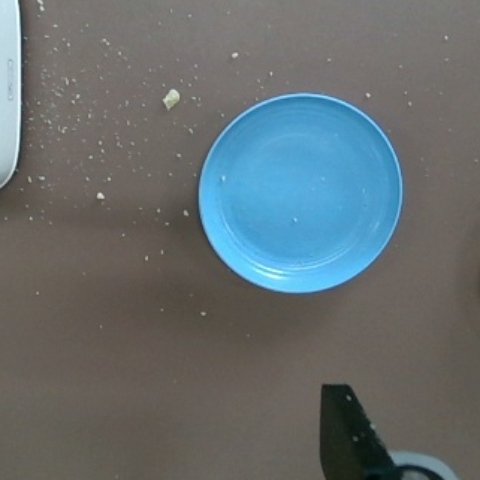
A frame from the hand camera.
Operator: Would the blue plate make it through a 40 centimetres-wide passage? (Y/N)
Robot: Y
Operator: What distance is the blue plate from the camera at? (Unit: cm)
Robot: 58.0 centimetres
